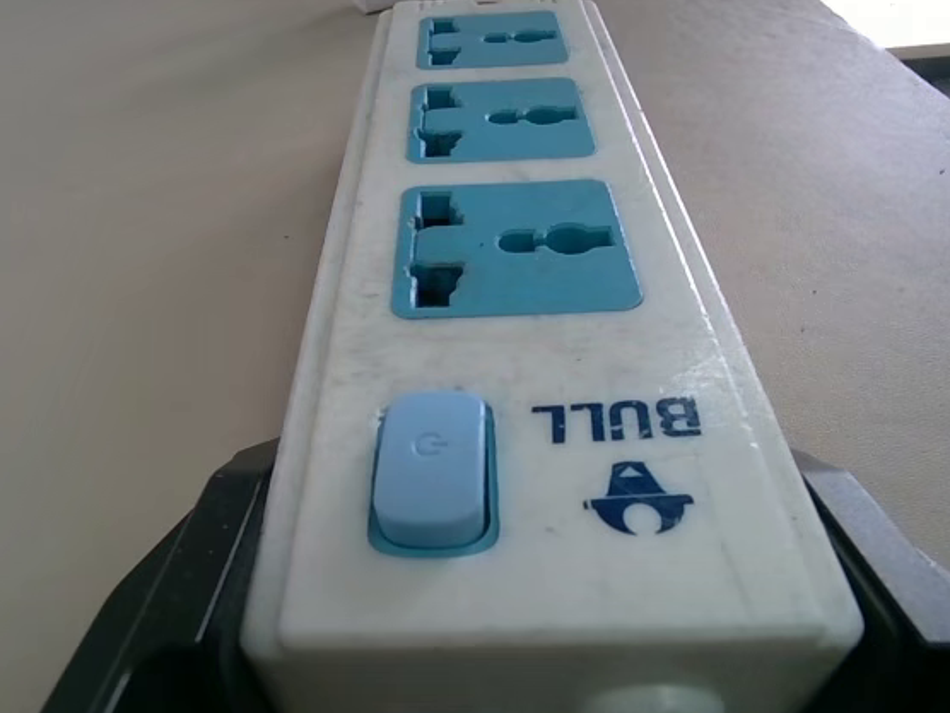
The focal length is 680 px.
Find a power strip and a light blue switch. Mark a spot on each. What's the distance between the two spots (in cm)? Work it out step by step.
Power strip: pixel (544, 541), depth ≈ 6.3 cm
Light blue switch: pixel (431, 464), depth ≈ 6.5 cm
Gap across the image ≈ 1.3 cm
Depth gap = 6.5 - 6.3 = 0.2 cm
Distance = sqrt(gap across the image^2 + depth gap^2) = sqrt(1.3^2 + 0.2^2) = 1.3 cm
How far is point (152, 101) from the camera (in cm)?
21.5
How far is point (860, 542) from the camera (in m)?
0.066
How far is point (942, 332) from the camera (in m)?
0.131
